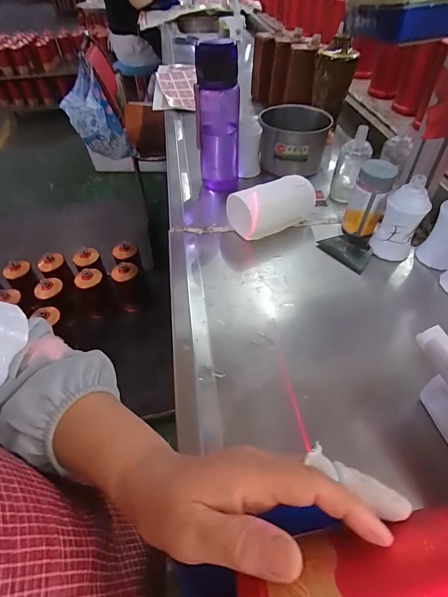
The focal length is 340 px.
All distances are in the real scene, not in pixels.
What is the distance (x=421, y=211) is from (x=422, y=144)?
10.5 cm

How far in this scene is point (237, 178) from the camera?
0.659m

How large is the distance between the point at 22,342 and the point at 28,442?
0.081m

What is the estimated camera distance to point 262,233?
1.773ft

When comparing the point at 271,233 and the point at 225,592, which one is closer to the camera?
the point at 225,592

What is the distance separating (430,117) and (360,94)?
691mm

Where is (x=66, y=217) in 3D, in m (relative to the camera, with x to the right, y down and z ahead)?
(-0.876, -0.450, 1.890)

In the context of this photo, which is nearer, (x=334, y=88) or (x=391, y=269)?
(x=391, y=269)

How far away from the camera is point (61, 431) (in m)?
0.250

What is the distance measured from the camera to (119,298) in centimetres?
123.6

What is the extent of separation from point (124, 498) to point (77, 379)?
0.339 ft

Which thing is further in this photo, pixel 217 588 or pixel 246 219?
pixel 246 219

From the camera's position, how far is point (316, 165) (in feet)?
2.170

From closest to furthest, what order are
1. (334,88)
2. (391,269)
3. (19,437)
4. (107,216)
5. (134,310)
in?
(19,437)
(391,269)
(334,88)
(134,310)
(107,216)

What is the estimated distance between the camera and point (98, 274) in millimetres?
1084

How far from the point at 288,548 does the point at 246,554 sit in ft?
0.067

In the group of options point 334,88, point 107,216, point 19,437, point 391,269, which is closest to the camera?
point 19,437

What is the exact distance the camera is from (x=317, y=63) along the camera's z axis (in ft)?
2.476

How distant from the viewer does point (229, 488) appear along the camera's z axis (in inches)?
7.30

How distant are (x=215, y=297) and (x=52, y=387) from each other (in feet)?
0.791

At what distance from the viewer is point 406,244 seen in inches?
19.50

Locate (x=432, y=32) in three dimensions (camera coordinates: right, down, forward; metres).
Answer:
(0.204, -0.260, 0.330)

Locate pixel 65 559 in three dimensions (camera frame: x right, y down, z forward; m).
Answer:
(-0.092, 0.152, 0.197)
